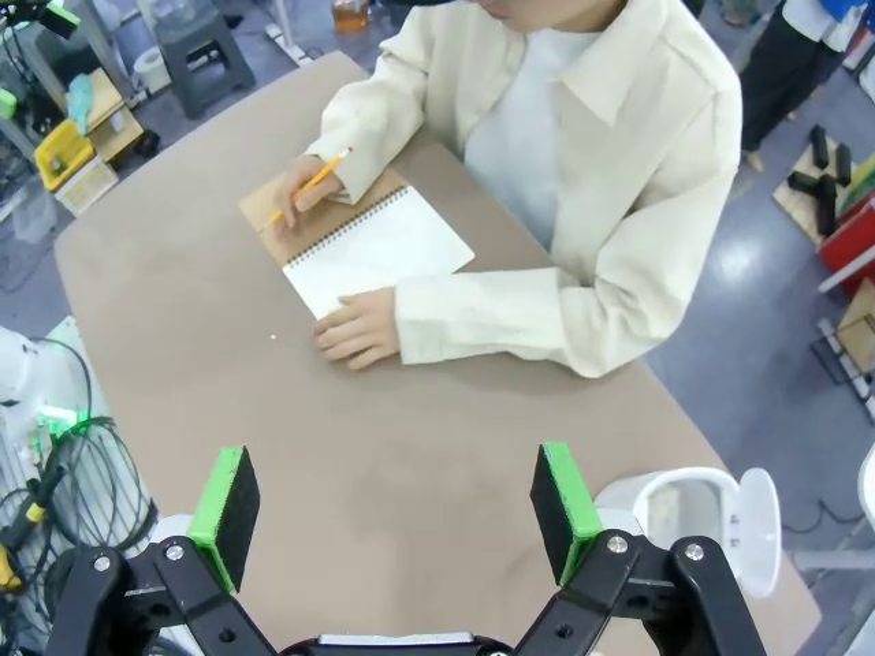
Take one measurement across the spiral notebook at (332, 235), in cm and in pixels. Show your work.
Physical span ≈ 21.9 cm
Opposite edges: (273, 256), (428, 203)
Span in the image = √((428 − 273)² + (256 − 203)²) = 164 px
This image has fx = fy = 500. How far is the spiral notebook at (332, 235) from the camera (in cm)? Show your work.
Depth = focal length × physical span ÷ span in the image = 500 × 21.9 ÷ 164 = 66.8 cm
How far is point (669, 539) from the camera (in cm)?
50.1
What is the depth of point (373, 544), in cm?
51.8
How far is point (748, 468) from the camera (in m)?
1.378
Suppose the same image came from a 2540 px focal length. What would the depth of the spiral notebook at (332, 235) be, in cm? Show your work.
Depth = focal length × physical span ÷ span in the image = 2540 × 21.9 ÷ 164 = 339.2 cm
